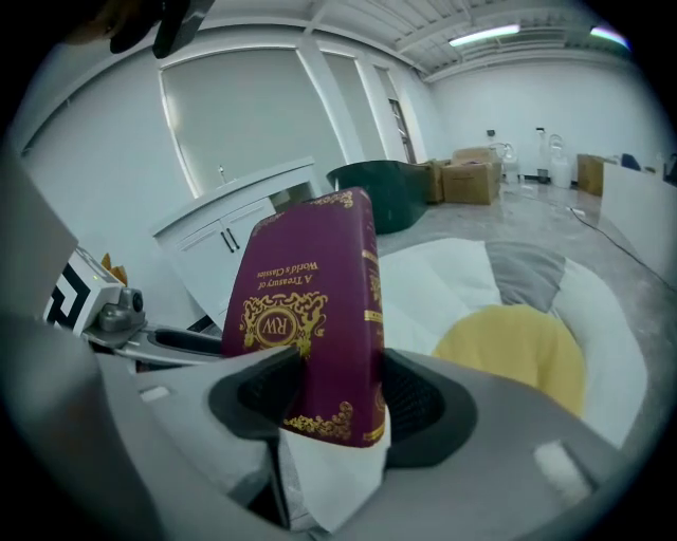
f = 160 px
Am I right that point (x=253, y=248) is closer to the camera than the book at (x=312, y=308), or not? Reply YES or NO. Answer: NO
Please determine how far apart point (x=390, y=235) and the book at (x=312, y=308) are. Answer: Looks like 141.2cm.
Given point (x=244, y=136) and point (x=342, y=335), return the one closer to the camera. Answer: point (x=342, y=335)
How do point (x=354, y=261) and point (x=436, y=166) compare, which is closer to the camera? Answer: point (x=354, y=261)
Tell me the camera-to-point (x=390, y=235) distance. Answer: Point (x=390, y=235) sits about 138.2cm away.
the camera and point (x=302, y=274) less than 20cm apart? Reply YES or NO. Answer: YES
